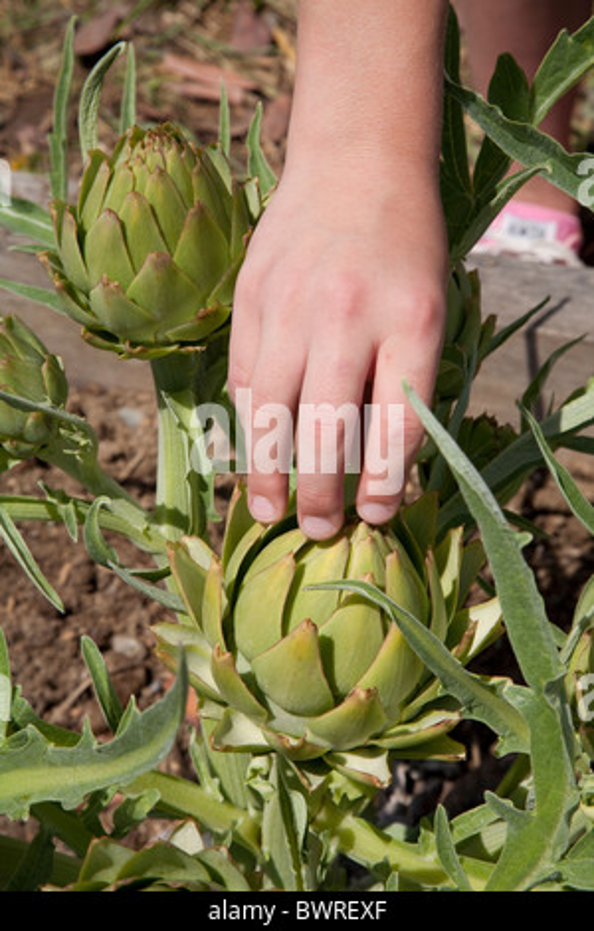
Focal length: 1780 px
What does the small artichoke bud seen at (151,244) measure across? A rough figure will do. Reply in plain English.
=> The breadth of the small artichoke bud seen at (151,244) is about 90mm.
